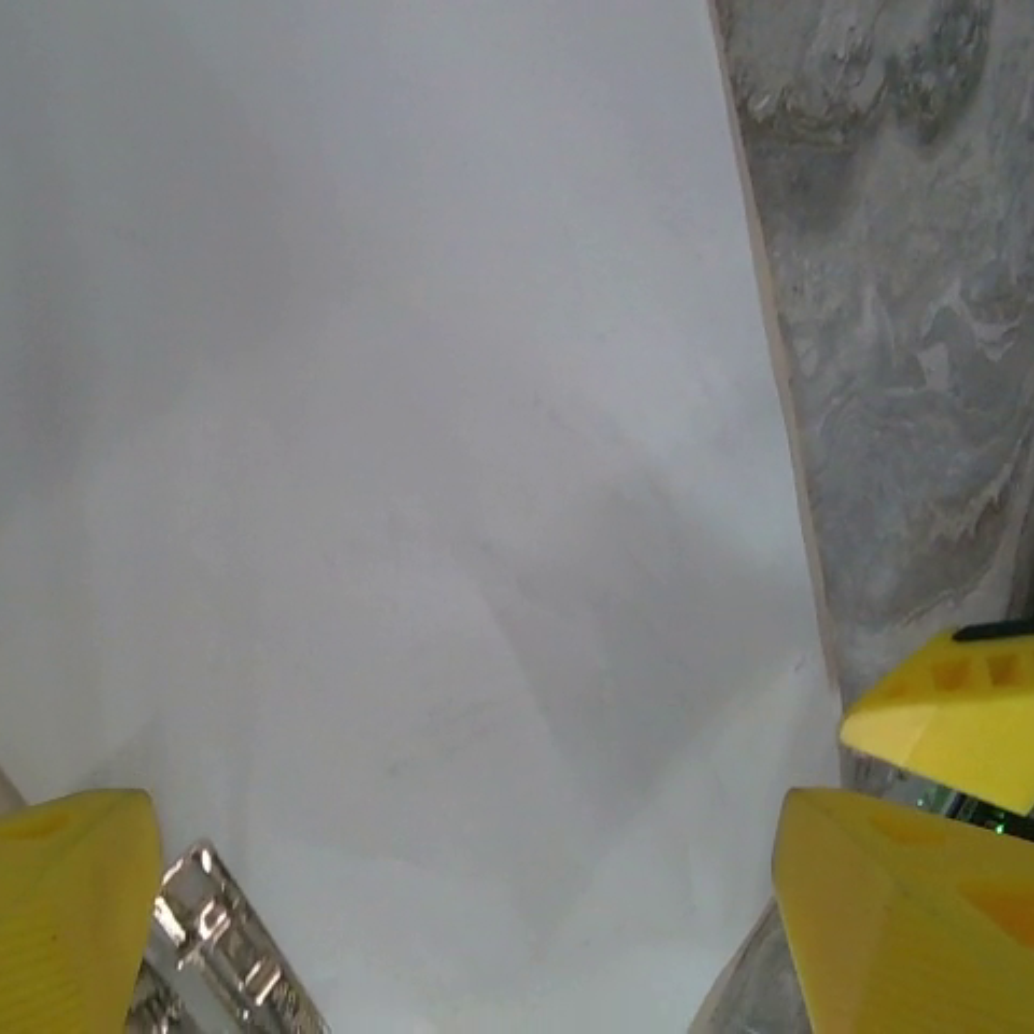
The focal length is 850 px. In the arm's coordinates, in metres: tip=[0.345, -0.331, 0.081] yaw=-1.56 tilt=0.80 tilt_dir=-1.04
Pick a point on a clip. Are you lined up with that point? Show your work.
Clip: pixel (218, 970)
Spot straight below the gripper: (218, 708)
Error right in the image ~ -0.001 m
Error up in the image ~ -0.047 m
Image right, in the arm's axes = (cos(yaw), sin(yaw)) = (cos(-1.56), sin(-1.56)) = (0.011, -1.000)
Image up, in the arm's axes = (-sin(yaw), cos(yaw)) = (1.000, 0.011)
Move = error right * image right + error up * image up = -0.001 * (0.011, -1.000) + (-0.047) * (1.000, 0.011) = (-0.047, 0.000) m
New position = tip + move = (0.345, -0.331) + (-0.047, 0.000) = (0.298, -0.331) m
Distance to move = sqrt((-0.047)**2 + 0.000**2) = 0.047 m
Lined up (within 0.02 m)? 0.047 >= 0.02, so no
